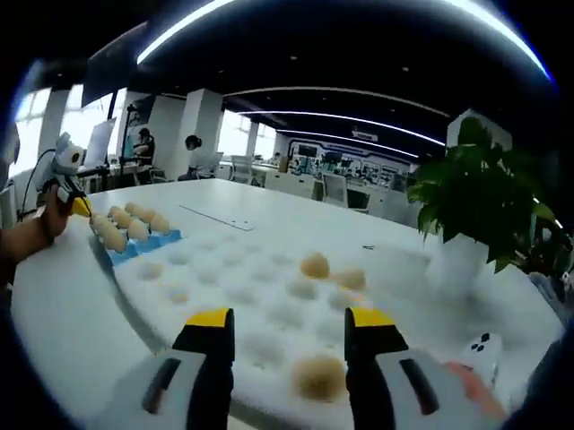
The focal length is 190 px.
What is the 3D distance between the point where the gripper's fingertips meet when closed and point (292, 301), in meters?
0.074

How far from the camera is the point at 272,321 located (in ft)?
0.535

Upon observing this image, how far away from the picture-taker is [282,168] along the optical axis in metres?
3.046

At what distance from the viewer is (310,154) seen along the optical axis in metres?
5.299

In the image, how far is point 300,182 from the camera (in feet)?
8.841

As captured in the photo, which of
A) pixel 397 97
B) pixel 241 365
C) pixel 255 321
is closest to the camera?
pixel 241 365

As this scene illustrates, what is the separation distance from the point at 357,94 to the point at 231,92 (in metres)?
2.990

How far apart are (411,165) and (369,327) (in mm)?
6075

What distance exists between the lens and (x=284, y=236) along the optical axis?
0.443 m

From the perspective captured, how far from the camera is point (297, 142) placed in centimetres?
553.0

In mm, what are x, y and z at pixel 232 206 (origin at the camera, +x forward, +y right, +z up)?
(621, -194, 56)

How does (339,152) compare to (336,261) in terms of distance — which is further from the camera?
(339,152)

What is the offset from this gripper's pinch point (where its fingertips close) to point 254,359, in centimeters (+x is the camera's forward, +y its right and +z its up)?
(-0.8, -4.0, -5.4)

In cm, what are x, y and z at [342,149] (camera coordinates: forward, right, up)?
(524.7, 157.2, 222.5)

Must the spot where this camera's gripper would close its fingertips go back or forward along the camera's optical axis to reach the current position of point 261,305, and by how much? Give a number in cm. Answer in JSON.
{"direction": "forward", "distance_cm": 5.3}

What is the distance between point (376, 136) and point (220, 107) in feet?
14.597

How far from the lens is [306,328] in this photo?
0.160m

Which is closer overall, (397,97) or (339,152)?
(397,97)

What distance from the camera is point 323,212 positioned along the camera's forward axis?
2.429ft

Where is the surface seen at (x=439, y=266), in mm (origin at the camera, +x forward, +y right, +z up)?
(299, 316, -92)

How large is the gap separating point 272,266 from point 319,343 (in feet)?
0.433

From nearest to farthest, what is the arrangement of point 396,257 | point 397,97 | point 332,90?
point 396,257 → point 397,97 → point 332,90

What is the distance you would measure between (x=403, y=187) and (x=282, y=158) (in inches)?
82.47

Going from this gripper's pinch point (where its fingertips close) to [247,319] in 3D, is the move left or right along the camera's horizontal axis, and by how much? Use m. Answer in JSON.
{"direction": "left", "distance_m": 0.052}

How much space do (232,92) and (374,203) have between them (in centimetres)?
420.5

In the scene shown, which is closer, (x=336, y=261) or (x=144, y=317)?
(x=144, y=317)

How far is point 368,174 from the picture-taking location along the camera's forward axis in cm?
503.0
